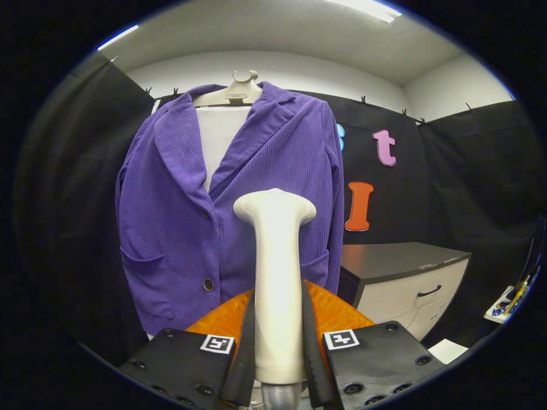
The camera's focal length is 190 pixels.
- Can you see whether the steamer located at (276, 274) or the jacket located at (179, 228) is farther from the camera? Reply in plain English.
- That's the jacket.
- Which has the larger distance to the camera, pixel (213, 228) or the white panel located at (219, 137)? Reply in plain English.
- The white panel located at (219, 137) is the more distant one.
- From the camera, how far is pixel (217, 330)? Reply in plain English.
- Roughly 7.2 centimeters from the viewpoint.
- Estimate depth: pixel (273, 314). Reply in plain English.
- It's 9.2 centimeters away.
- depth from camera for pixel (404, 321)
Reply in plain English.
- The depth is 33.0 centimeters.
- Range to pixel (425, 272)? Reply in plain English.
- The camera is 31.6 centimeters from pixel (425, 272).
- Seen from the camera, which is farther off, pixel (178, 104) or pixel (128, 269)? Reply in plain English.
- Probably pixel (178, 104).
